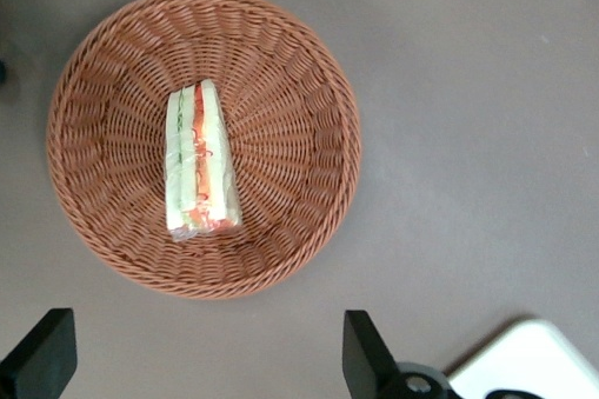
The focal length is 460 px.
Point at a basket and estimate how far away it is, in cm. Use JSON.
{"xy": [286, 95], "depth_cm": 45.5}
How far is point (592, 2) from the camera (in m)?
0.452
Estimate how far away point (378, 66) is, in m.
0.463
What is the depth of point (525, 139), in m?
0.475
